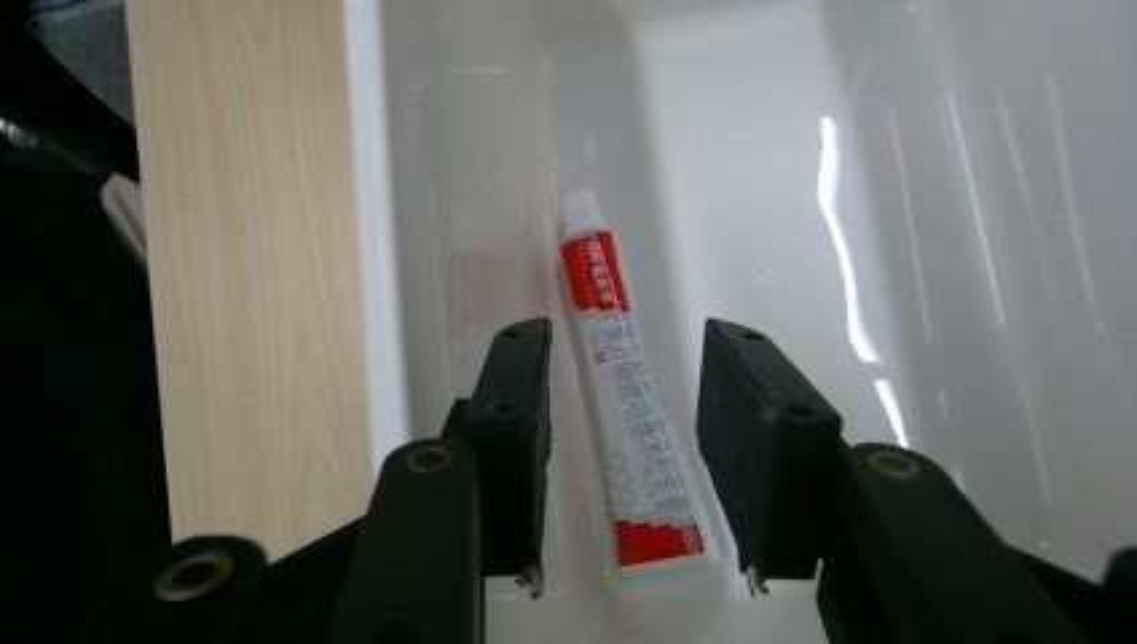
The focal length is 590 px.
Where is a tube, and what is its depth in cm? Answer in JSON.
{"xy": [661, 529], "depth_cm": 19.0}
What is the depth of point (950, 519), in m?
0.06
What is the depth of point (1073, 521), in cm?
19.4
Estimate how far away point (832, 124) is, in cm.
22.1
